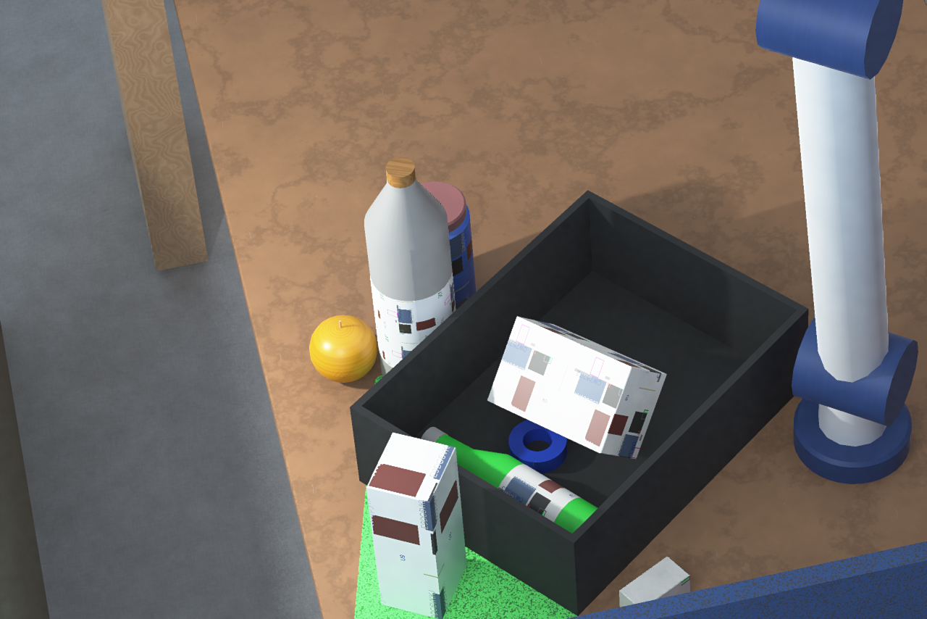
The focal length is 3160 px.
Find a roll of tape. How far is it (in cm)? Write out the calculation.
Position in the image: (541, 457)
Edges: (510, 435), (564, 460)
Apparent size = sqrt((564 - 510)^2 + (460 - 435)^2) = 60 px
True size ≈ 6.6 cm
Distance from the camera = focal length * true size / apparent size = 3160 * 6.6 / 60 = 347.6 cm
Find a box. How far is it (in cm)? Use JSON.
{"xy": [417, 525], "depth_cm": 315.3}
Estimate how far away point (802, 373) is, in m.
3.277
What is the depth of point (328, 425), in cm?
344.8
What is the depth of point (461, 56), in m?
3.841
